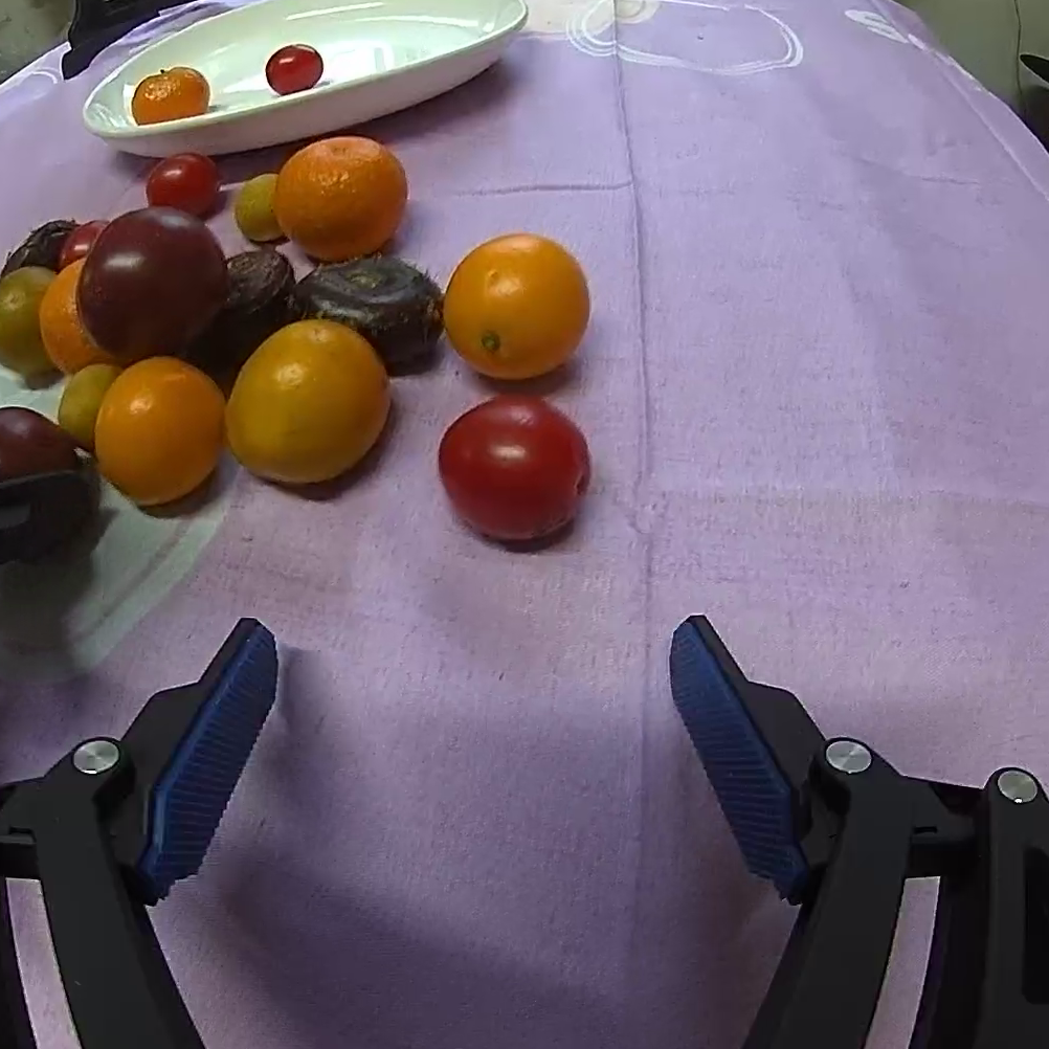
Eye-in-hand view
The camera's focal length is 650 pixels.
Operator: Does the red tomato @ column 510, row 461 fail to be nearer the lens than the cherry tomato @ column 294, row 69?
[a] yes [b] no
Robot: b
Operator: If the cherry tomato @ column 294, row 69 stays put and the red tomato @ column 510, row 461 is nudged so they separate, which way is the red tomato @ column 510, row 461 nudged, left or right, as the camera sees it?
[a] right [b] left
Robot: a
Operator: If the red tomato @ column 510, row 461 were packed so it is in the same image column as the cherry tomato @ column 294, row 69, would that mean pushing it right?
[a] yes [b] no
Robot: b
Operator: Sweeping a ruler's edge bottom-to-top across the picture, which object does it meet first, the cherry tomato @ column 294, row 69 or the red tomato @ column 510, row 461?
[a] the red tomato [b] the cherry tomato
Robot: a
